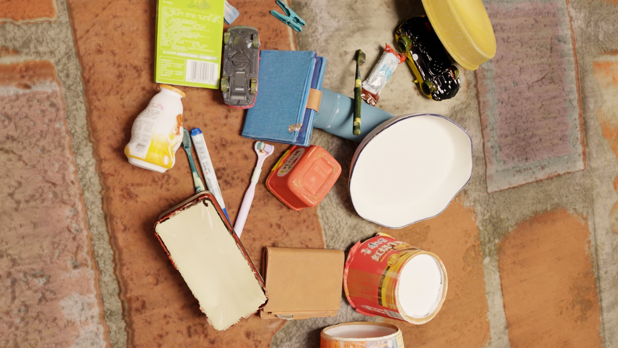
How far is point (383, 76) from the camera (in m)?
0.717
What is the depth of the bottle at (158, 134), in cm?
56.8
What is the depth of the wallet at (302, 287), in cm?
67.3
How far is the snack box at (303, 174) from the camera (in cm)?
64.8
